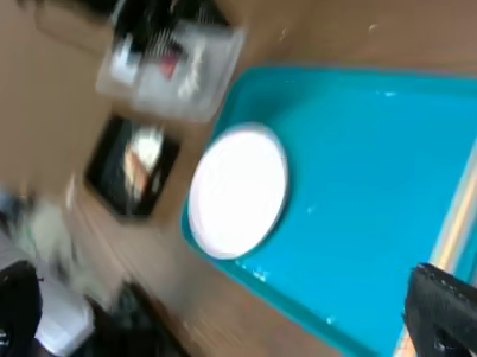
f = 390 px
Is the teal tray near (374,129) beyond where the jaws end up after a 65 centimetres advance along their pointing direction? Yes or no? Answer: No.
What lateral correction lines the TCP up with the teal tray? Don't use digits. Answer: Right: eighteen centimetres.
